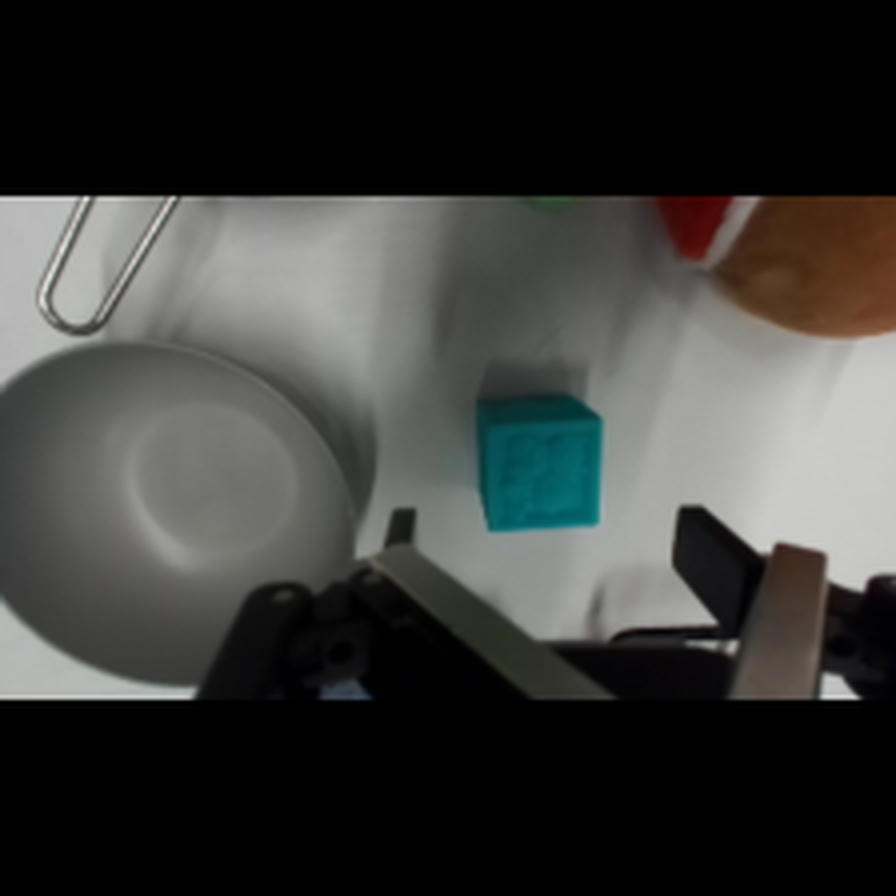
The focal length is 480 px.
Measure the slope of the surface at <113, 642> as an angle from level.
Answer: 67°.
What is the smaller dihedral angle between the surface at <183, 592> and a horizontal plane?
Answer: 42°.
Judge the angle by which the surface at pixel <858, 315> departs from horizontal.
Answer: 57°.
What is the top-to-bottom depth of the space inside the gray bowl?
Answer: 2 in.
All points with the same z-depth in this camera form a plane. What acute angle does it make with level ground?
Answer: 16°.
